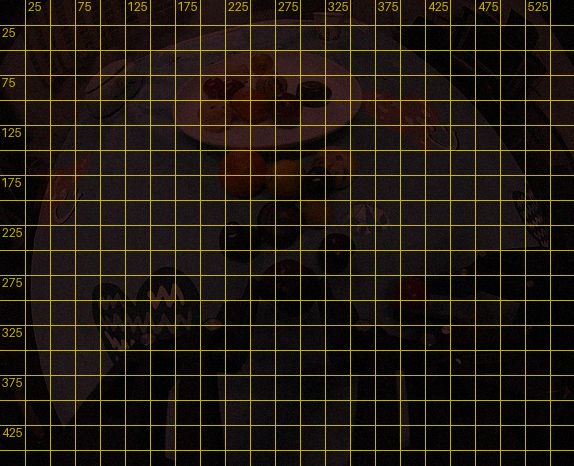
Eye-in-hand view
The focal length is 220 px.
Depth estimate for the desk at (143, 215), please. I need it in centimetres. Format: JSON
{"result_cm": 20.3}
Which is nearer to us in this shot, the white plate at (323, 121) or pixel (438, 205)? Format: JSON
{"result": "pixel (438, 205)"}
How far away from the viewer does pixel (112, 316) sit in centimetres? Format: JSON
{"result_cm": 15.9}
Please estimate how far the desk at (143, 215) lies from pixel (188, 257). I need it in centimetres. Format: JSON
{"result_cm": 7.8}
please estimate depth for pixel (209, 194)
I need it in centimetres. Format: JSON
{"result_cm": 21.3}
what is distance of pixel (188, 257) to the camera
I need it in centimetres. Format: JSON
{"result_cm": 18.7}
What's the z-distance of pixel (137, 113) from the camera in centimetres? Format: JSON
{"result_cm": 27.4}
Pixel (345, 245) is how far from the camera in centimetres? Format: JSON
{"result_cm": 17.5}
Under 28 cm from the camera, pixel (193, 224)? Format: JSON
{"result": true}
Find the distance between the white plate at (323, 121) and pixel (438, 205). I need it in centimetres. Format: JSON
{"result_cm": 17.2}
